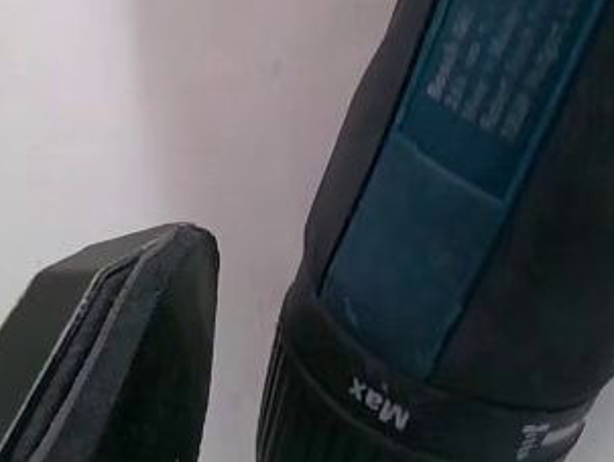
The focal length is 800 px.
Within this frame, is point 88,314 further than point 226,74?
No

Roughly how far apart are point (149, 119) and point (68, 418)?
6.8 centimetres

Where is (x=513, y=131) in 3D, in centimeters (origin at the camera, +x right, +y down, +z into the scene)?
(1.9, -0.9, 7.0)

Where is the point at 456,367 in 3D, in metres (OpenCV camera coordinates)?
(0.015, 0.014, 0.082)

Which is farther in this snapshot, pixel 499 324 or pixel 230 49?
pixel 230 49

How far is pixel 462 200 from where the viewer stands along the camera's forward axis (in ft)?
0.24

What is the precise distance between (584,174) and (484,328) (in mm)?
19

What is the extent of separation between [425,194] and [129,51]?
63mm

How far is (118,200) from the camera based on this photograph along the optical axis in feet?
0.44

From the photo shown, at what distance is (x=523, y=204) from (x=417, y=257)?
1.3 cm

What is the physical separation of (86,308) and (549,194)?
43 mm

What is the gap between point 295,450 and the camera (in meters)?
0.10

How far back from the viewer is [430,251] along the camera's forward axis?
7.9cm

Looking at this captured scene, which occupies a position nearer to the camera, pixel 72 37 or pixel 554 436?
pixel 554 436

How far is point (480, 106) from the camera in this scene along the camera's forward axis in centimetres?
7.1

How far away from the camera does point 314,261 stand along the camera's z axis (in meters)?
0.09

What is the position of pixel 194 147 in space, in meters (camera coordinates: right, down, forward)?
(-0.017, -0.013, 0.125)

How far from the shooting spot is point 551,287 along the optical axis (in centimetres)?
7.6

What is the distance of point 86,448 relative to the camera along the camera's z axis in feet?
0.21

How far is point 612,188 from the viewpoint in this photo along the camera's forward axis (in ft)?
0.23
